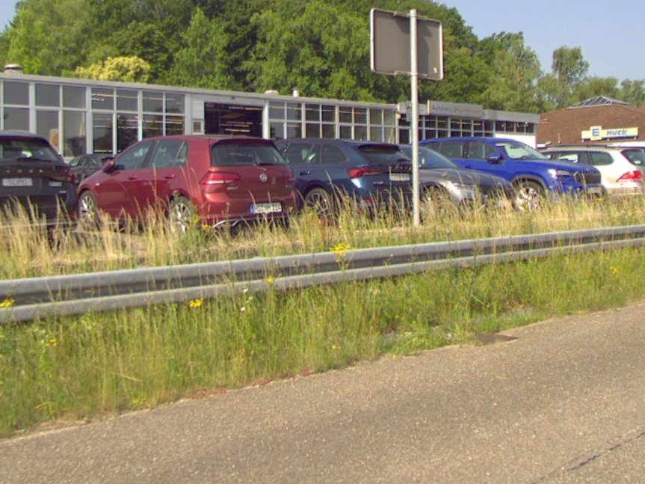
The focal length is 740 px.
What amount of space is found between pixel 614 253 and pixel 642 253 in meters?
1.07

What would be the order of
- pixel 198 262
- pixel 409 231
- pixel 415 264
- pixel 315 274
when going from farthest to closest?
1. pixel 409 231
2. pixel 415 264
3. pixel 315 274
4. pixel 198 262

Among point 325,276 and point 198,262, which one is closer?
point 198,262

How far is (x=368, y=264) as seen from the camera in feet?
25.7

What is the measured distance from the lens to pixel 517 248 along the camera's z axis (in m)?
9.38

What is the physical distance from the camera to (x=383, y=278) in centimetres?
806

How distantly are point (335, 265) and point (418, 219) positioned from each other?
1947mm

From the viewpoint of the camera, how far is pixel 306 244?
786 cm

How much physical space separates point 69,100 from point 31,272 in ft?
92.1

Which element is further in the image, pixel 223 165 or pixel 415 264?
pixel 223 165

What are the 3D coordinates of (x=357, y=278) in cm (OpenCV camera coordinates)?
(34, 36, 781)

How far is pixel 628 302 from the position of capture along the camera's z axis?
9642 millimetres

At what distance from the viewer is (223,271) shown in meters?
6.54

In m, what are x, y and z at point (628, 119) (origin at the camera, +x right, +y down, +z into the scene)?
(28.25, -11.15, 72.05)

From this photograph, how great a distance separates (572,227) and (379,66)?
3.39 m

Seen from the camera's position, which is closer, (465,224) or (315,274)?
(315,274)

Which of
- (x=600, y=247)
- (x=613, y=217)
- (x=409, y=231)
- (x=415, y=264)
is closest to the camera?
(x=415, y=264)

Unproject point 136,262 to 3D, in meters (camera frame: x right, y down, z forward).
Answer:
(-1.74, 0.19, 6.81)

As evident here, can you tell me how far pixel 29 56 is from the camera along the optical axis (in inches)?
2935

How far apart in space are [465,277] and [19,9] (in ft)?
256

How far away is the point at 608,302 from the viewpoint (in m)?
9.44

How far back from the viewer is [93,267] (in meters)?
6.47

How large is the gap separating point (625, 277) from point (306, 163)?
4948 millimetres
